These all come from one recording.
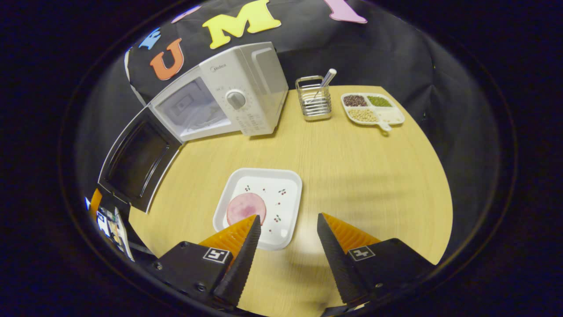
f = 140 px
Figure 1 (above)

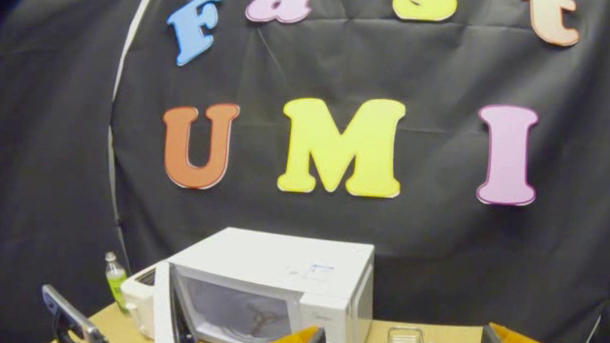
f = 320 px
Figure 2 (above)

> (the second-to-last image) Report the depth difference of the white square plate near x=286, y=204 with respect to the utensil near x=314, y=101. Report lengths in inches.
-5.8 inches
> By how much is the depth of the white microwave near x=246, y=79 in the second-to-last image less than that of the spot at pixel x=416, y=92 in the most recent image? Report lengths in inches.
23.7 inches
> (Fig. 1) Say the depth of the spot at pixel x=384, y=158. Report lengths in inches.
8.9 inches
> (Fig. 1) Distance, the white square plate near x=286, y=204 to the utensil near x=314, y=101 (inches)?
13.2 inches
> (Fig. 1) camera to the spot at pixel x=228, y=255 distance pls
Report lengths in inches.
2.5 inches
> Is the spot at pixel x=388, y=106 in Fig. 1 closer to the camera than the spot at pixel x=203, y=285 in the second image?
yep
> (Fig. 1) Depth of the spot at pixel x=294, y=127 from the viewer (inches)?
14.2 inches
